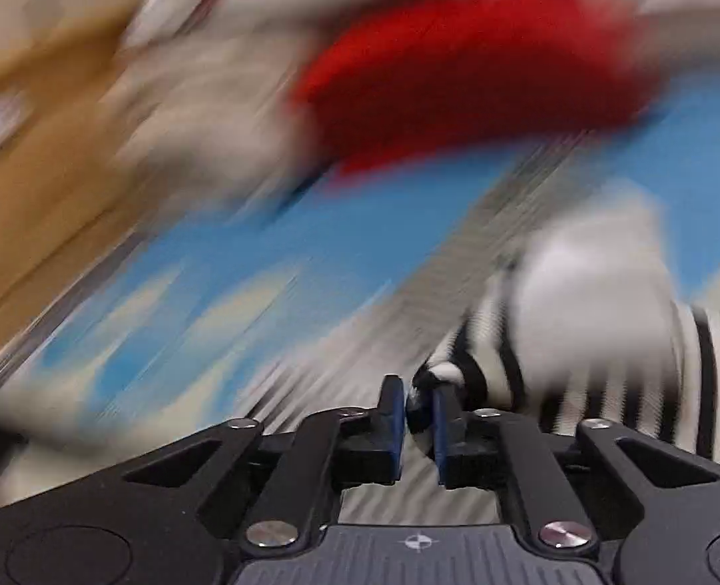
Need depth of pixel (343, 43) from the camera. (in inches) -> 30.4 inches
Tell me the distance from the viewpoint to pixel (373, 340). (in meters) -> 0.467 meters
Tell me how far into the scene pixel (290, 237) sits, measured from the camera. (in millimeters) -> 773 millimeters
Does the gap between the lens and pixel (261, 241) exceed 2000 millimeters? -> No
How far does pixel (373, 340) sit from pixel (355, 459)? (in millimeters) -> 372 millimeters
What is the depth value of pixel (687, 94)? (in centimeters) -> 64.4 centimeters
